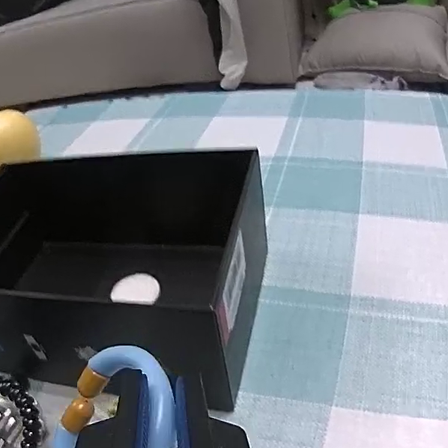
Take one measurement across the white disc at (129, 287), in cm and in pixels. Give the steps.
Actual size ~ 3.1 cm
Edge pixels: (112, 286), (160, 290)
Apparent size = sqrt((160 - 112)**2 + (290 - 286)**2) = 48 px
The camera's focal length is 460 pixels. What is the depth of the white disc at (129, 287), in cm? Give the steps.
Distance from the camera = focal length * actual size / apparent size = 460 * 3.1 / 48 = 29.7 cm
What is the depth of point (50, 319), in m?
0.197
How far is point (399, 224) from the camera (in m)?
0.277
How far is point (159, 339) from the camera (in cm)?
18.3
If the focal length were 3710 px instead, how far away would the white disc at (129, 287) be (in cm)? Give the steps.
Distance from the camera = focal length * actual size / apparent size = 3710 * 3.1 / 48 = 239.6 cm
